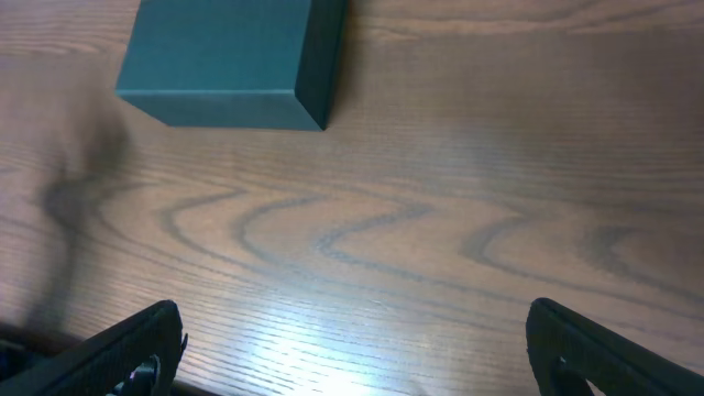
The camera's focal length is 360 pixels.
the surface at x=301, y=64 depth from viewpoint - 30.7 cm
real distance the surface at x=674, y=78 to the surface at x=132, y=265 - 55.7 cm
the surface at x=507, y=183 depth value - 31.4 cm
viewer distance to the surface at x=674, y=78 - 29.7 cm
